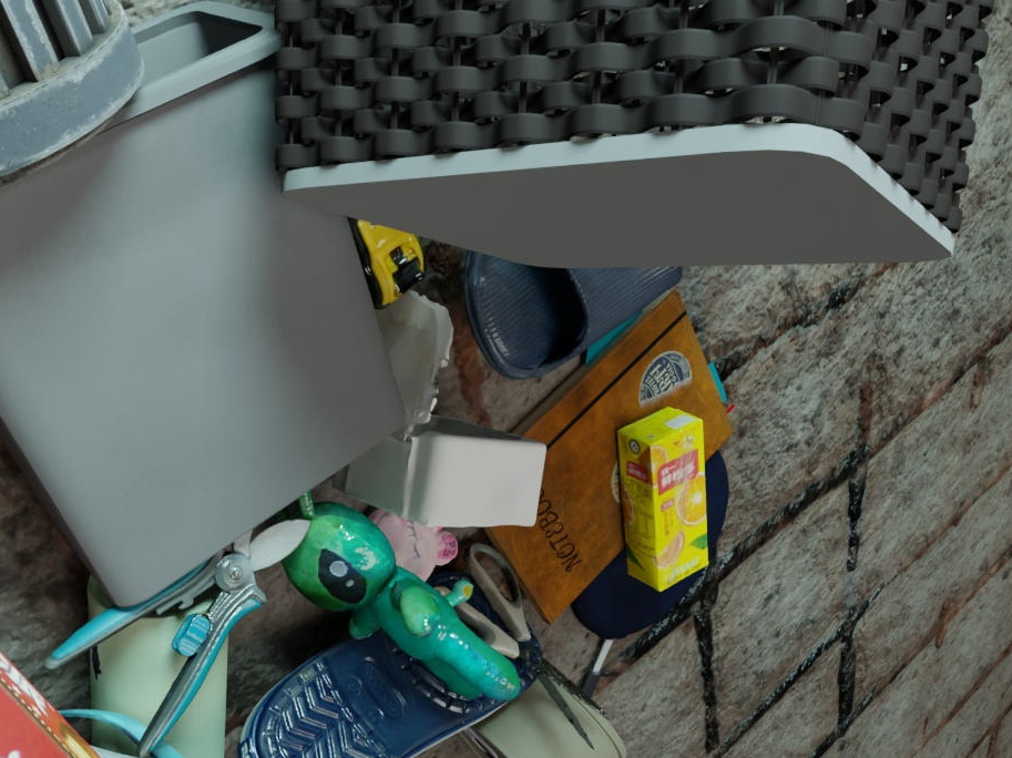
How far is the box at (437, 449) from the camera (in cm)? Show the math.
Edge pixels: (431, 300), (431, 527)
Physical size across the line of sight ≈ 13.8 cm
Size in pixels = 527 − 300 = 227 px
Focal length ≈ 1020 px
Depth = focal length × physical size / size in pixels = 1020 × 13.8 / 227 = 62.0 cm
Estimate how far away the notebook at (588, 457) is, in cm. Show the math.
Edge pixels: (702, 347), (504, 556)
Physical size across the line of sight ≈ 22.5 cm
Size in pixels = √((702 − 504)² + (556 − 347)²) = 288 px
Depth = focal length × physical size / size in pixels = 1020 × 22.5 / 288 = 79.7 cm
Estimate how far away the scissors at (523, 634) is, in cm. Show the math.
Edge pixels: (469, 548), (595, 750)
Physical size across the line of sight ≈ 16.6 cm
Size in pixels = √((595 − 469)² + (750 − 548)²) = 238 px
Depth = focal length × physical size / size in pixels = 1020 × 16.6 / 238 = 71.1 cm
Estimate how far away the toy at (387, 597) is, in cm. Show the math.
Edge pixels: (296, 547), (520, 689)
Physical size across the line of sight ≈ 15.8 cm
Size in pixels = √((520 − 296)² + (689 − 547)²) = 265 px
Depth = focal length × physical size / size in pixels = 1020 × 15.8 / 265 = 60.8 cm
